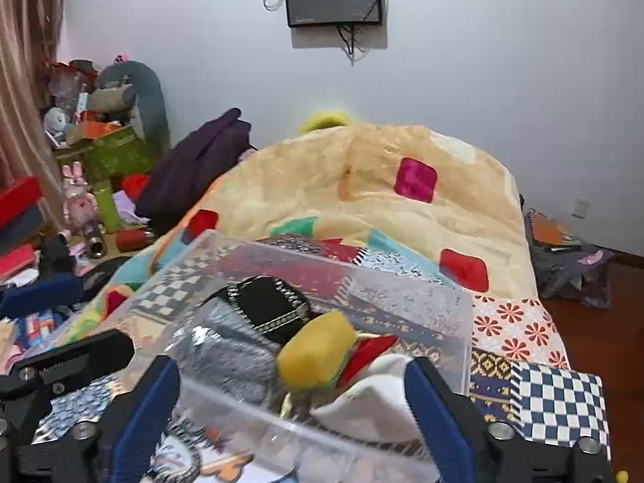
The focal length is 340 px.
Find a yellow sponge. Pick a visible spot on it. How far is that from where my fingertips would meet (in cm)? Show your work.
Where the fingertips would meet: pixel (292, 369), depth ≈ 12.9 cm
Yellow sponge: pixel (313, 356), depth ≈ 19.2 cm
Ahead = object depth - fingertip depth = 19.2 - 12.9 = 6.3 cm
Right of the fingertips ≈ 1.3 cm
Down from the fingertips ≈ 1.0 cm
Straight-line distance = sqrt(ahead^2 + right^2 + down^2) = sqrt(6.3^2 + 1.3^2 + 1.0^2) = 6.5 cm
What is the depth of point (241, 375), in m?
0.220
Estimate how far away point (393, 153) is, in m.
0.662
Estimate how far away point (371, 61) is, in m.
1.200
